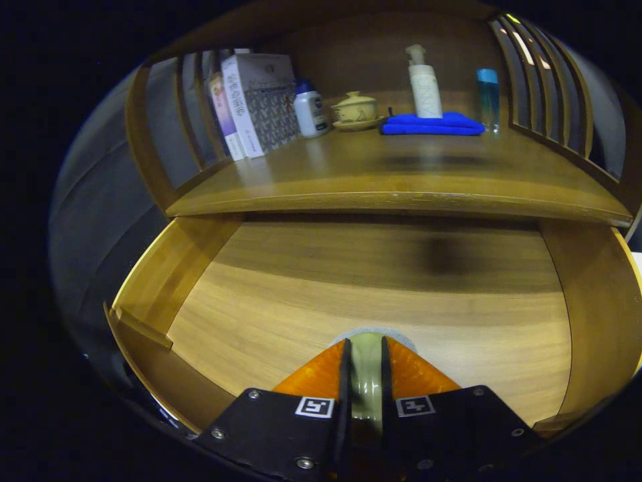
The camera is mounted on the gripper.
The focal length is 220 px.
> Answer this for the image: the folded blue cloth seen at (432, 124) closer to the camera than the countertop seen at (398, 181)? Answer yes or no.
no
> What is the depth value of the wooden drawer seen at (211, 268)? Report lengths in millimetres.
around 326 mm
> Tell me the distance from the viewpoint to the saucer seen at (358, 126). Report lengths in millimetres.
around 306 mm
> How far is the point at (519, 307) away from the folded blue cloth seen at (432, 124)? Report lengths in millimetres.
around 276 mm
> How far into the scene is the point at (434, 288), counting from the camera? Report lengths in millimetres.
around 185 mm
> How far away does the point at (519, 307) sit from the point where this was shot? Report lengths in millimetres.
around 134 mm
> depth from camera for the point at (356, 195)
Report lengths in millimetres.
around 138 mm
